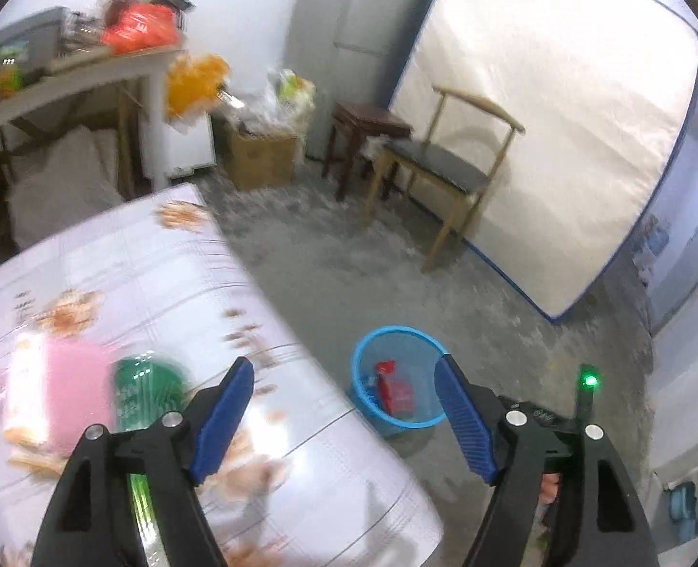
Check if the point at (204, 89) is closer to camera than the green packet @ (152, 388). Return a boolean.
Answer: False
Give the depth of the point at (217, 168) relative to the camera. [meters]
Answer: Approx. 1.44 m.
Which has more distance from the camera: the point at (554, 286) or the point at (316, 173)?
Answer: The point at (316, 173).
From the camera, how far is the point at (472, 160) (meters)?
Answer: Approx. 1.31 m.
Depth to the point at (467, 130), please. [meters]
Answer: Approx. 1.27 m.
How far away does the point at (235, 476) sit from the point where this was shot (meters)?
Answer: Approx. 0.19 m.
If I drew a straight line from the green packet @ (152, 388) to the point at (316, 173), how long would it be (meters)?
Answer: Approx. 1.62 m.
